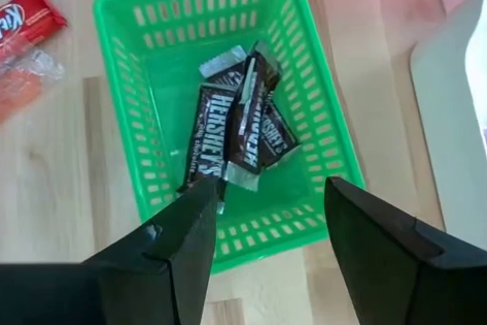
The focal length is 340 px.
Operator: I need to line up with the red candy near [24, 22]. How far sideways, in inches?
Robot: It's 6.0in to the left.
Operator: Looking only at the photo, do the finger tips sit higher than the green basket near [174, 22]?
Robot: No.
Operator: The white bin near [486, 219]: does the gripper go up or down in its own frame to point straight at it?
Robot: Move down.
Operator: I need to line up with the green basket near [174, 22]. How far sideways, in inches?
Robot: It's 2.2in to the left.
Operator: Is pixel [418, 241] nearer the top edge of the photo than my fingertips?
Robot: No.
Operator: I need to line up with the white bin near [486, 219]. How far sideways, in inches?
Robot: It's 5.0in to the right.
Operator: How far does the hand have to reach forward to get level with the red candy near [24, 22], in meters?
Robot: Roughly 0.127m.
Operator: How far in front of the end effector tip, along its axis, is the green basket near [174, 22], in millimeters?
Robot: Approximately 120mm.
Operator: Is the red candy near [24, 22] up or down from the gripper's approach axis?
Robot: Move the gripper up.
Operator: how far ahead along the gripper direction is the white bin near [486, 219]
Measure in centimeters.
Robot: 6.7cm in the pointing direction.
